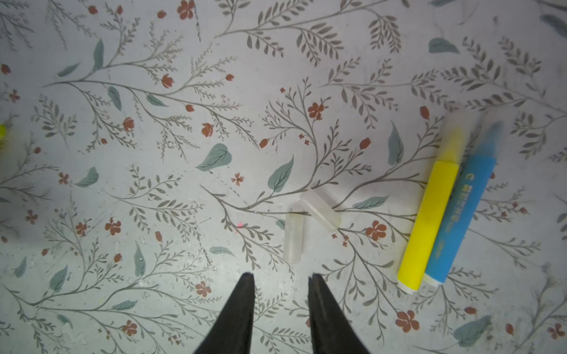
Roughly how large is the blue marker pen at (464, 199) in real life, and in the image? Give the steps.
Real size ≈ 13.2 cm
Edges: (429, 283), (499, 117)
Size in the image = sqrt((499 - 429)^2 + (283 - 117)^2) = 180 px
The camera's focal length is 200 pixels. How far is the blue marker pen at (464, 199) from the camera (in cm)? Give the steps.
Depth = focal length * real size / size in the image = 200 * 13.2 / 180 = 14.7 cm
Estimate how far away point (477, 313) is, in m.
0.163
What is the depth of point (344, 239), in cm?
17.1
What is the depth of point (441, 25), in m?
0.155
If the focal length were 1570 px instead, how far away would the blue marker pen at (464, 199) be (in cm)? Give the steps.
Depth = focal length * real size / size in the image = 1570 * 13.2 / 180 = 115.1 cm
